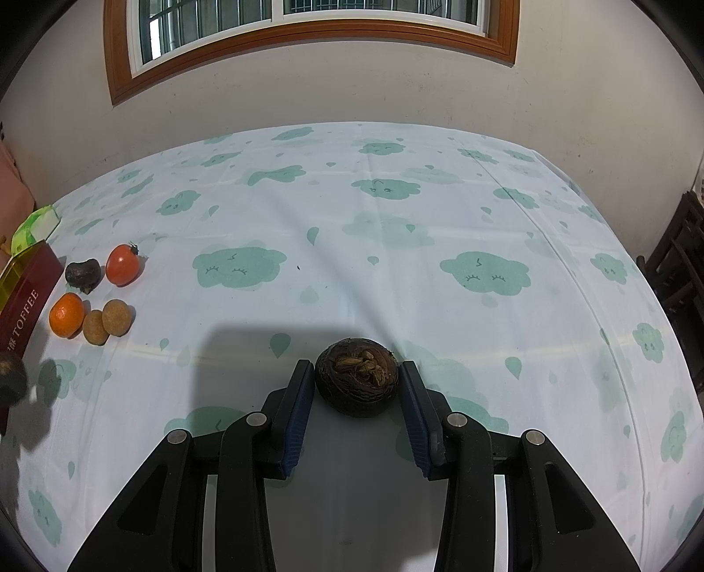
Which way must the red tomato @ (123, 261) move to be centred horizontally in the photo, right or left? Right
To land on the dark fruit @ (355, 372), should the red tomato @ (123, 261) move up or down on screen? Down
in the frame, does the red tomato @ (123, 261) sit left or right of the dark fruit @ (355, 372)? Left
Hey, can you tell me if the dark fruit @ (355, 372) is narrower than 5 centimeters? Yes
